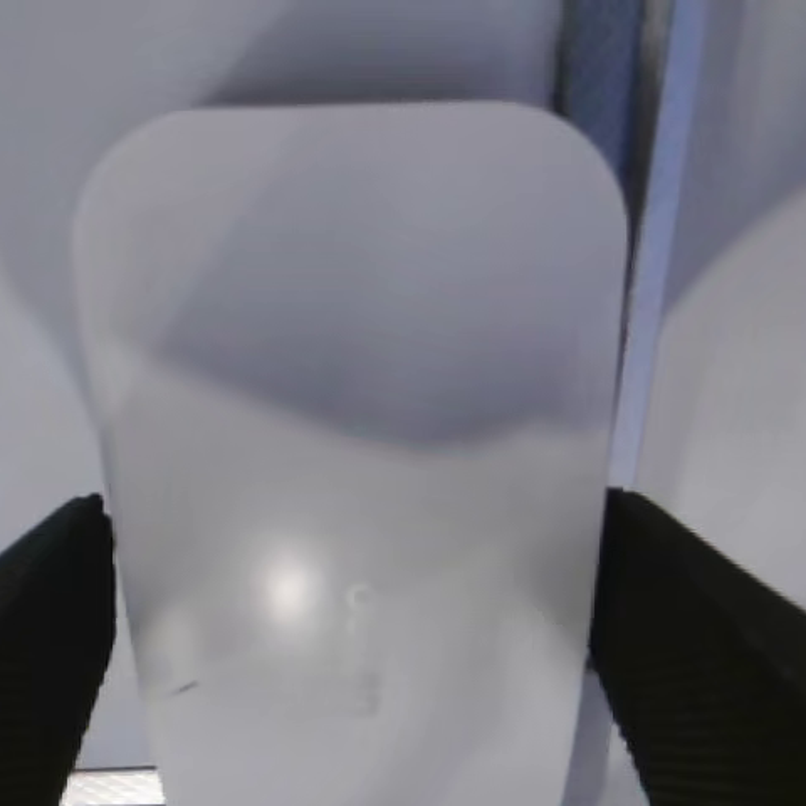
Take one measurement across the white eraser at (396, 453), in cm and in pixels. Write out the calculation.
Real size: about 6.2 cm
Edge pixels: (104, 453), (607, 453)
Apparent size = 607 - 104 = 503 px
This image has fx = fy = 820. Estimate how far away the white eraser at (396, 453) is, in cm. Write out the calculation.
Depth = focal length * real size / apparent size = 820 * 6.2 / 503 = 10.1 cm
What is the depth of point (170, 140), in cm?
8.9
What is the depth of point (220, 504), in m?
0.10
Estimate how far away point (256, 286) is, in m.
0.09
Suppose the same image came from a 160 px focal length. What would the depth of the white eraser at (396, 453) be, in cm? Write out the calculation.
Depth = focal length * real size / apparent size = 160 * 6.2 / 503 = 2.0 cm
